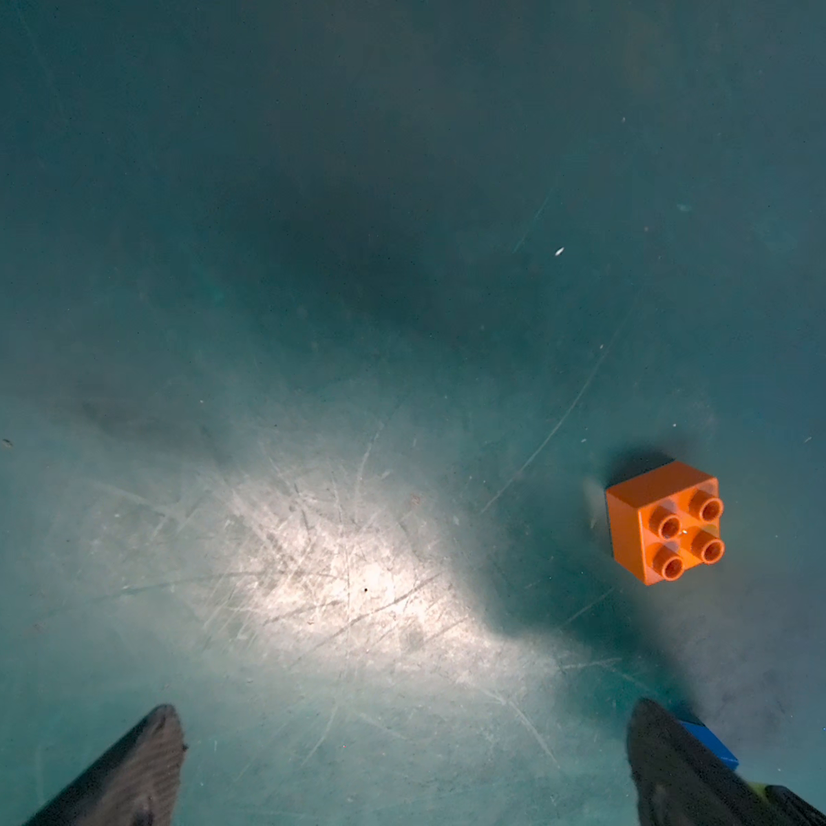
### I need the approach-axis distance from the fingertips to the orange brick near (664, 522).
6.6 centimetres

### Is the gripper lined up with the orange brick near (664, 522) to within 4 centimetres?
no

